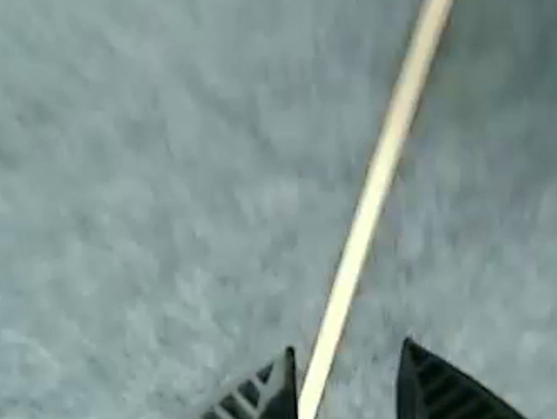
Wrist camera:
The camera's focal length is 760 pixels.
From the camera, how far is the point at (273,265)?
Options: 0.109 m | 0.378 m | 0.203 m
0.203 m
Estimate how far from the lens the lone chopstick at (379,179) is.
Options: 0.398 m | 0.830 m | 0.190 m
0.190 m
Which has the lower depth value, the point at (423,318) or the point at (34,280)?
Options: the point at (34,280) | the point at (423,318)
the point at (423,318)
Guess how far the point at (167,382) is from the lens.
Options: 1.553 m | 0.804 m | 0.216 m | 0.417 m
0.216 m
